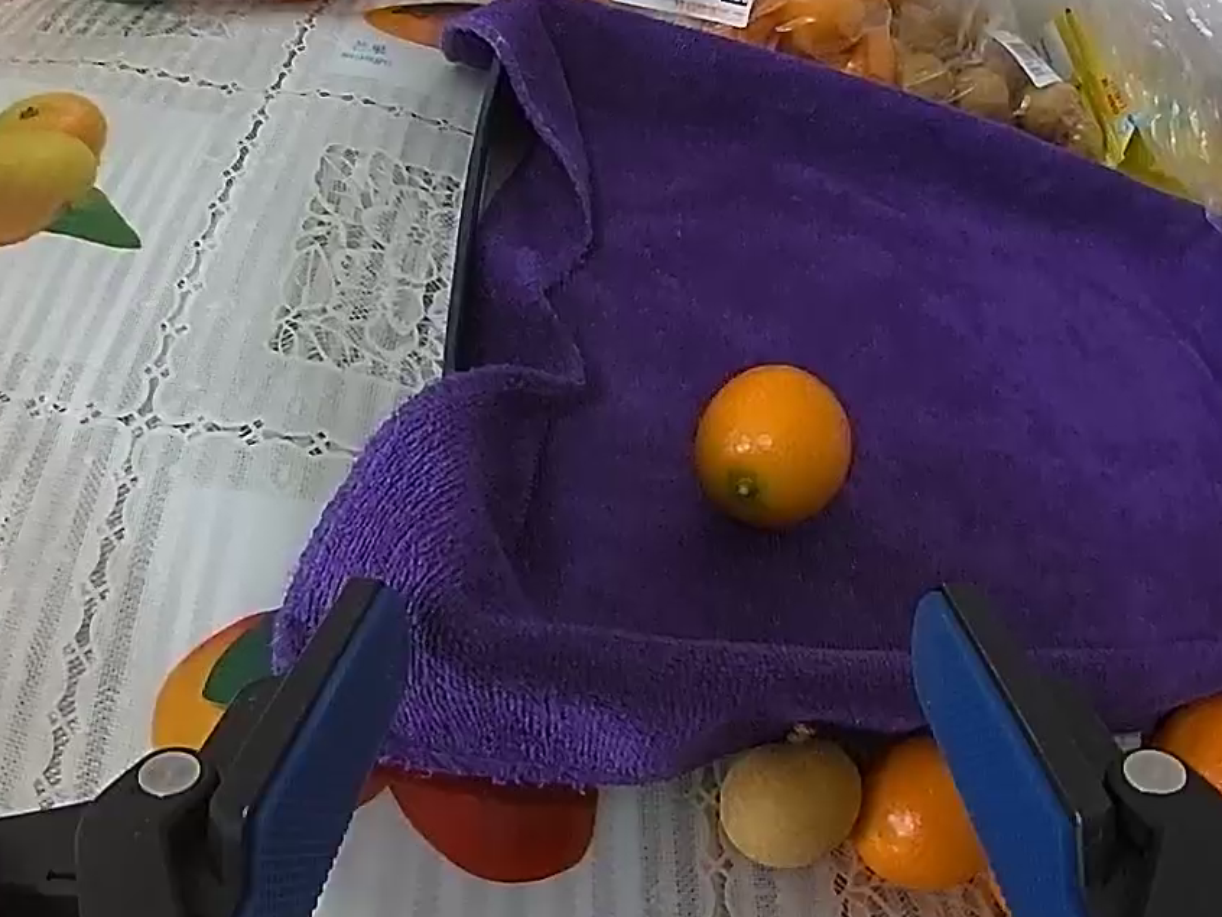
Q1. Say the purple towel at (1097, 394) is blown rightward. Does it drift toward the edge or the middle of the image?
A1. The edge.

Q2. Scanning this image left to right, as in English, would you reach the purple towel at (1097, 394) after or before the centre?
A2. After.

